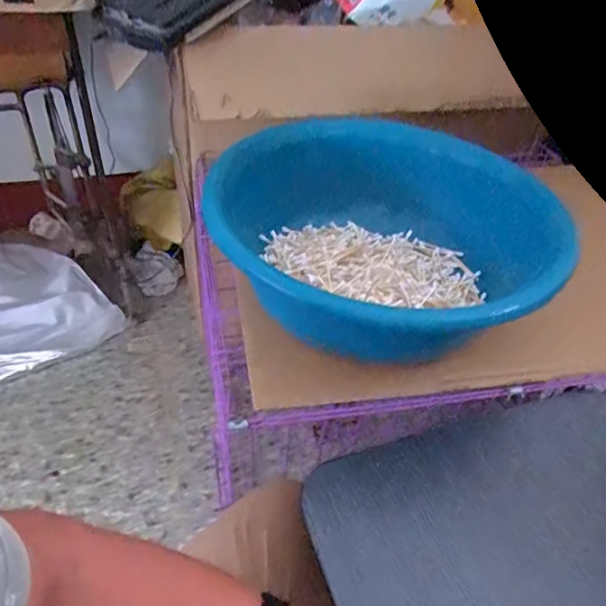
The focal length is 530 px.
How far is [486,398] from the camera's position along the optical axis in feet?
1.878

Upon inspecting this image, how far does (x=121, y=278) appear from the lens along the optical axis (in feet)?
4.268

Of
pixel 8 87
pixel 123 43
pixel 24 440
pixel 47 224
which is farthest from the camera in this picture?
pixel 47 224

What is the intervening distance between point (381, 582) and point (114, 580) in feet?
0.867

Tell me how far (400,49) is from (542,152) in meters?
0.330

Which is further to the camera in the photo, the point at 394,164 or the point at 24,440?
the point at 24,440

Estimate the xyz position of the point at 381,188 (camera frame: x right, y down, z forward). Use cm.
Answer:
(10.5, -15.3, 70.9)

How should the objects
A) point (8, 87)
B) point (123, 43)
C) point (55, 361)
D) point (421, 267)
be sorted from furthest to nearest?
point (55, 361), point (8, 87), point (123, 43), point (421, 267)

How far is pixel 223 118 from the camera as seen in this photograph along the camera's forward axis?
826 millimetres

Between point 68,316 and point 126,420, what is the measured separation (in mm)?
294

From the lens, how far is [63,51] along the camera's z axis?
85.5 centimetres

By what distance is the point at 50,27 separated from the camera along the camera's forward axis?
73.0cm

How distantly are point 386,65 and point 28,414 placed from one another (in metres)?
0.960

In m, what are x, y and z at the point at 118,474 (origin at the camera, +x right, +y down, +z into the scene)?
(-0.351, 0.327, 1.006)

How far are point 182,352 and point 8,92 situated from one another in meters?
0.623

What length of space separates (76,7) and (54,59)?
0.654 feet

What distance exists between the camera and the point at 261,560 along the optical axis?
0.492m

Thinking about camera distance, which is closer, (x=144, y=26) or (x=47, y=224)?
(x=144, y=26)

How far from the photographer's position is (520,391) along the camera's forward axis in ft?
1.912

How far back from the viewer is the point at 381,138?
2.201 feet

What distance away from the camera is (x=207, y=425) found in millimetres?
1095

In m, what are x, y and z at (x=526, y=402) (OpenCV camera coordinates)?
(0.243, 0.109, 0.576)

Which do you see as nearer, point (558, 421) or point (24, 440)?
point (558, 421)
